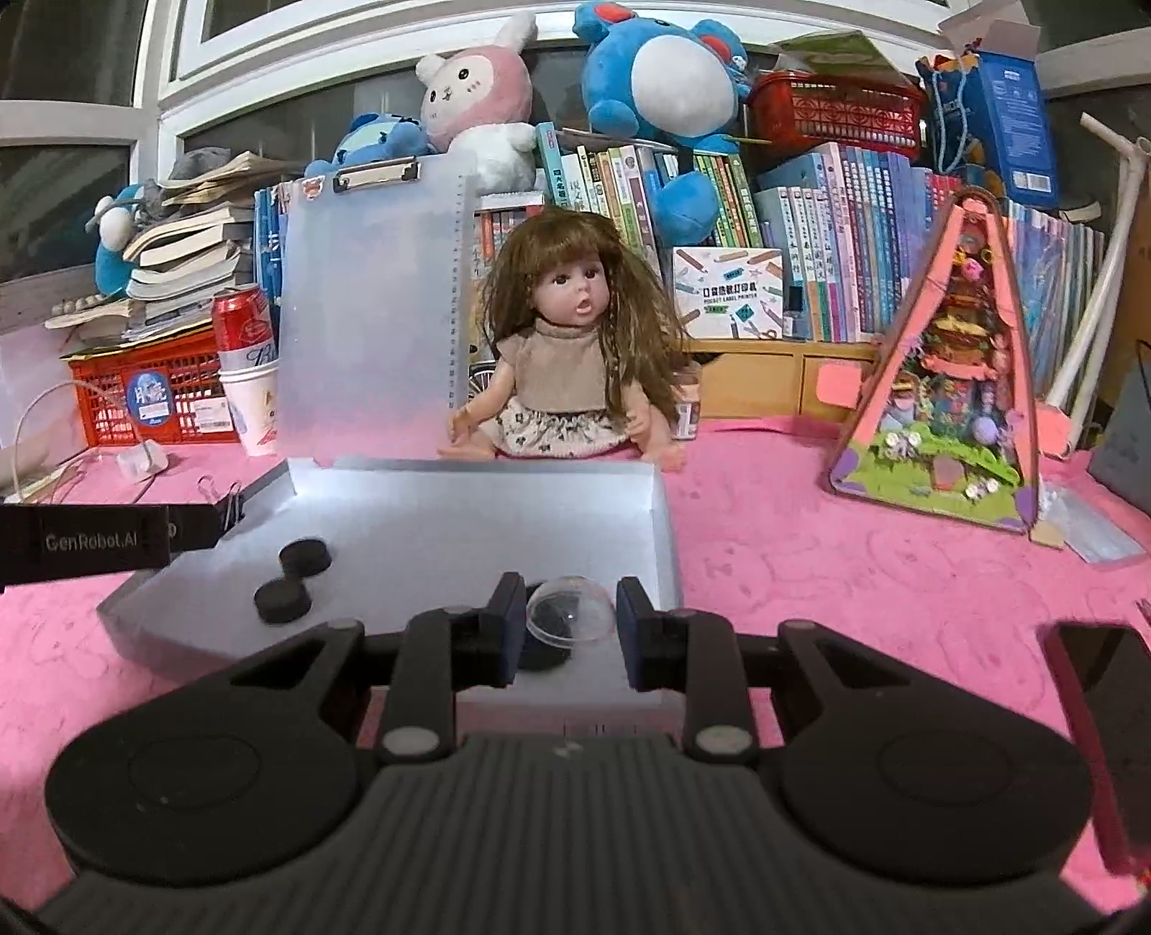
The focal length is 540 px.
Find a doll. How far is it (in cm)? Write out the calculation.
Location: (585, 332)
Edges: (484, 333), (681, 342)
Size in the image = √((681 − 484)² + (342 − 333)²) = 197 px
Physical size ≈ 18.6 cm
Distance = focal length × physical size / size in the image = 540 × 18.6 / 197 = 51.0 cm
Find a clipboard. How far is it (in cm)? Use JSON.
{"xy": [373, 310], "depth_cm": 50.6}
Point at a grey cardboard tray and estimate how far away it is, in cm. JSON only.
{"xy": [417, 537], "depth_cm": 34.6}
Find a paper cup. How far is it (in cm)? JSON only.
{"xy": [249, 390], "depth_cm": 49.6}
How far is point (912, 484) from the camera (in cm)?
35.2
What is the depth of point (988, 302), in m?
0.285
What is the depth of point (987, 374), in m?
0.305
